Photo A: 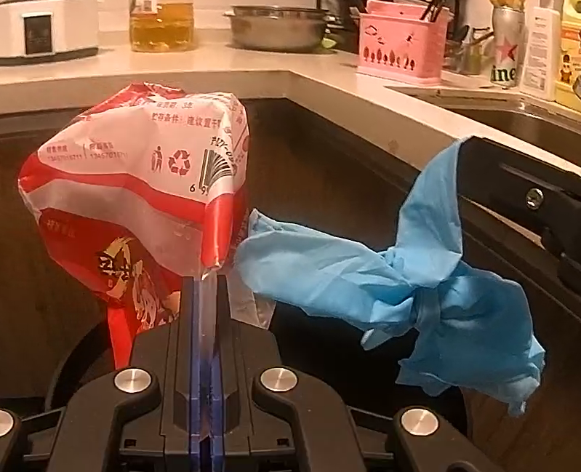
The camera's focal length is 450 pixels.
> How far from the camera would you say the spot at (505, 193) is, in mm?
111
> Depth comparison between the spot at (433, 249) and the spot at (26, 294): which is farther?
spot at (26, 294)
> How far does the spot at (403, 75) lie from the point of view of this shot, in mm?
704
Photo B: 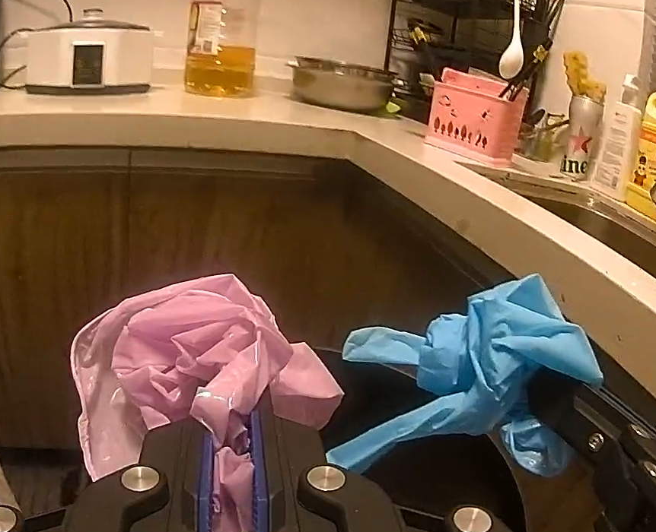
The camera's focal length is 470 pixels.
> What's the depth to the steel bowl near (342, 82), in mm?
1009
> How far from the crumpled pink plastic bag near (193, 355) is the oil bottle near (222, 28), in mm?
933
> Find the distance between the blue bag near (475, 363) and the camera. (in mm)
138
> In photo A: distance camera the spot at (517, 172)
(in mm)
108
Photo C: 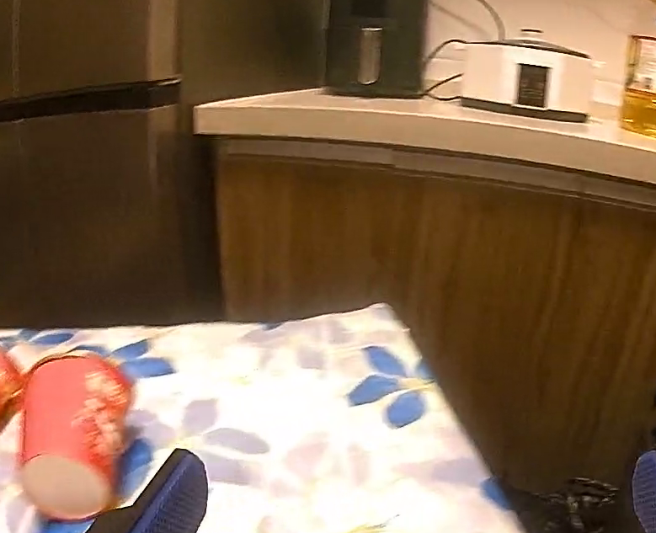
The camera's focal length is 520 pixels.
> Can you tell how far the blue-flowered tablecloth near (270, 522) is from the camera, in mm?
257
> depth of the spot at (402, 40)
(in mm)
1011
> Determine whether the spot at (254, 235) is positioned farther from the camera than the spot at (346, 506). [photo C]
yes
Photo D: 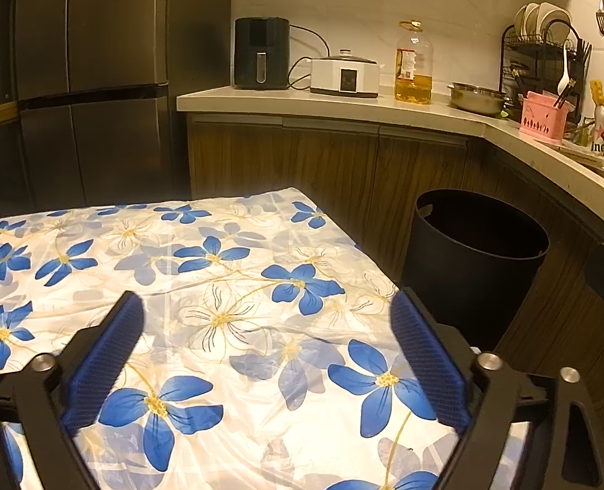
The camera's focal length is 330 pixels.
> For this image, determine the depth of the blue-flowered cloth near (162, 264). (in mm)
392
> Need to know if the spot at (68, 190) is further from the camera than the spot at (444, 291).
yes
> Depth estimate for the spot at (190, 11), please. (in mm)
841
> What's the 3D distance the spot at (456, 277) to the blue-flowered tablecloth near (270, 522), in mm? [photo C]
607
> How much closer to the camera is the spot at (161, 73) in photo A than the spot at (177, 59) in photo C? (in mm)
141
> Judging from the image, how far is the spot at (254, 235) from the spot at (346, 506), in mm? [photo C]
682
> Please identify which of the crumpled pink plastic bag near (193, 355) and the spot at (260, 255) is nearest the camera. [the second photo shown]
crumpled pink plastic bag near (193, 355)
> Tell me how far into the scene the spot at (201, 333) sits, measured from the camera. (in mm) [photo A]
98
